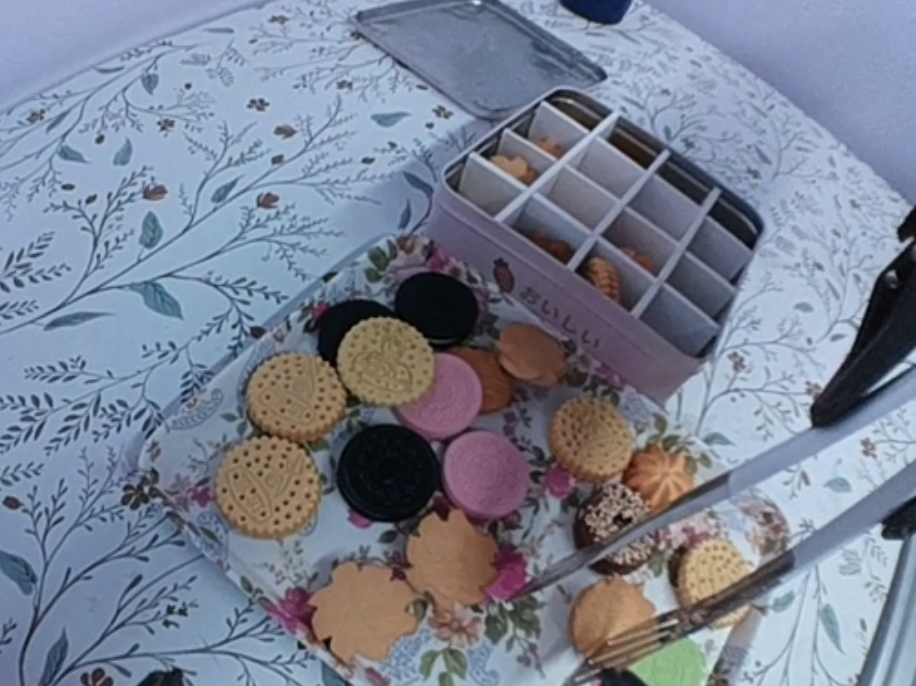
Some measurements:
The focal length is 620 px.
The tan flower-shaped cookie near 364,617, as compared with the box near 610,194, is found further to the left in the image.
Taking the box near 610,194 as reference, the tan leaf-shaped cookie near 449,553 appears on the left side in the photo.
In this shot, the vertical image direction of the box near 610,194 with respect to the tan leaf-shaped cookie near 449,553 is up.
